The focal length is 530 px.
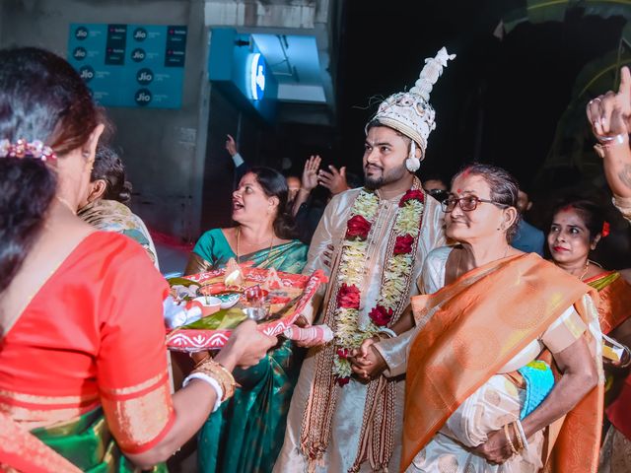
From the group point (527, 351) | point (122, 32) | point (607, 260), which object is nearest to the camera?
point (527, 351)

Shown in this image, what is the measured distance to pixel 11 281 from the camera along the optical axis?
1128 millimetres

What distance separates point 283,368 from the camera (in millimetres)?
3484

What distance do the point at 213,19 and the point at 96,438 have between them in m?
8.09

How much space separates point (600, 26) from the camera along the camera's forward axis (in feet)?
24.9

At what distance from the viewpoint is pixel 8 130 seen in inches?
43.3

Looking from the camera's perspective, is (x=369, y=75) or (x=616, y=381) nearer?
(x=616, y=381)

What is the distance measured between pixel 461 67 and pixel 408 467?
8.31 meters

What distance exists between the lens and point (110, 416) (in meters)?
1.19

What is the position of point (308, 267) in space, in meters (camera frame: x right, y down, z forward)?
(-0.04, 0.19, 3.20)

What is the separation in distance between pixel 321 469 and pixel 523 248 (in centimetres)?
238

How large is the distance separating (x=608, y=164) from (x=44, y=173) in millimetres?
2202

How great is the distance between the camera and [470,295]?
226 cm

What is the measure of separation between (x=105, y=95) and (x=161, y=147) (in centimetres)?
120

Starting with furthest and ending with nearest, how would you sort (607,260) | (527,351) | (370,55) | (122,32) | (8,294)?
(370,55) → (122,32) → (607,260) → (527,351) → (8,294)

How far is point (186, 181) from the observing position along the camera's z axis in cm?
848

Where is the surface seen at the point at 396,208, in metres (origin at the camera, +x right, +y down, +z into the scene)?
(0.49, -0.17, 3.17)

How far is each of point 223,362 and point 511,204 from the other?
1583 millimetres

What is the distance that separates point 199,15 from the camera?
8.30m

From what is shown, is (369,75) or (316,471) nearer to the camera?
(316,471)

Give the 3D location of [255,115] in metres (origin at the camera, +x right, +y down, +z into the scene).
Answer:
(-1.23, -2.48, 10.90)

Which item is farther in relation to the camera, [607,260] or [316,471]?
[607,260]

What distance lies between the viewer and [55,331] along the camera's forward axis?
1133 mm
